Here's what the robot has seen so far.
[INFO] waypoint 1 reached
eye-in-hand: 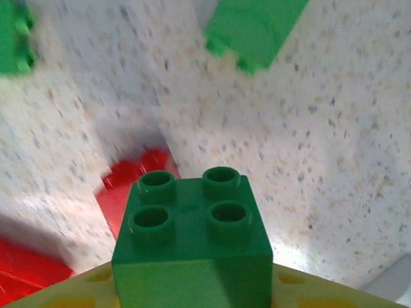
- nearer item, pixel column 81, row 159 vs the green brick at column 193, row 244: The green brick at column 193, row 244
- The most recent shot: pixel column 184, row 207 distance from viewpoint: 8.2cm
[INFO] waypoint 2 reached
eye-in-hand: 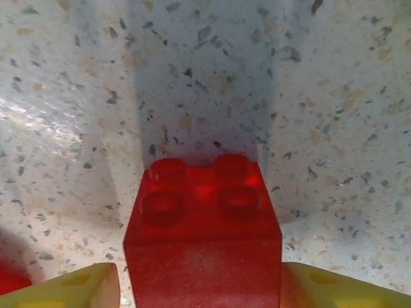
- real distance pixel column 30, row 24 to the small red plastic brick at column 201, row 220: 6.0cm
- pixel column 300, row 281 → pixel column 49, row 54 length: 7.9cm
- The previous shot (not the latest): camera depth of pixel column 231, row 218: 7.8cm
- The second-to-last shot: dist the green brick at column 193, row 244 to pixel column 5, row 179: 14.0cm
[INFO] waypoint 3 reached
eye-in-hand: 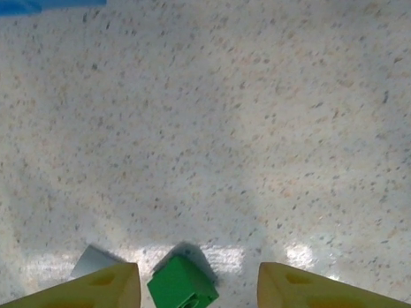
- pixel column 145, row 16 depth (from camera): 22.3cm
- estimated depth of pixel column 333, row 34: 22.0cm
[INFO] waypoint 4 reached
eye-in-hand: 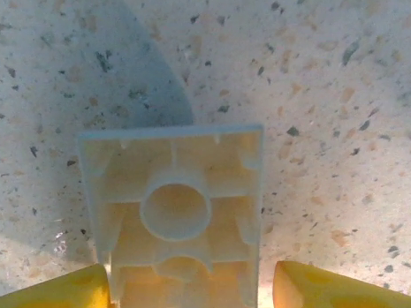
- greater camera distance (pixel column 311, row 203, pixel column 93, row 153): Pixel column 311, row 203
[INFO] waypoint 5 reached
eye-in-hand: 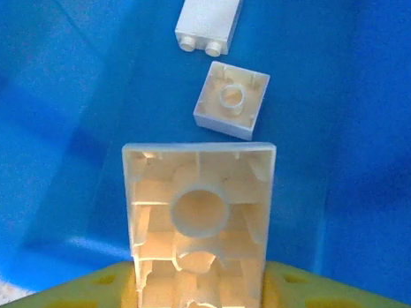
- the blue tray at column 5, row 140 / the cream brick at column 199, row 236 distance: 8.7cm
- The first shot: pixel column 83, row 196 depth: 17.4cm
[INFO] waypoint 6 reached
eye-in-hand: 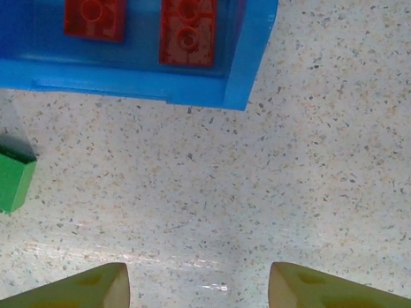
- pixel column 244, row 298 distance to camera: 26.1cm
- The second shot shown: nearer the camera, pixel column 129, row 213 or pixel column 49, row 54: Pixel column 49, row 54
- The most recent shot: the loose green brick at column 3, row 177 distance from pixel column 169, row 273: 13.6cm
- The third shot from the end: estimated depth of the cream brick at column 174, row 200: 7.7cm
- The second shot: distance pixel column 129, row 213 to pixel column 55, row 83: 4.2cm
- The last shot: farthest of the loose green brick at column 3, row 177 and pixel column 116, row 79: The loose green brick at column 3, row 177
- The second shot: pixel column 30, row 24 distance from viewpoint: 7.9cm
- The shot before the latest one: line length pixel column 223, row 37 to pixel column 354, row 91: 7.7cm
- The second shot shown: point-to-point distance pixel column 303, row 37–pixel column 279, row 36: 0.6cm
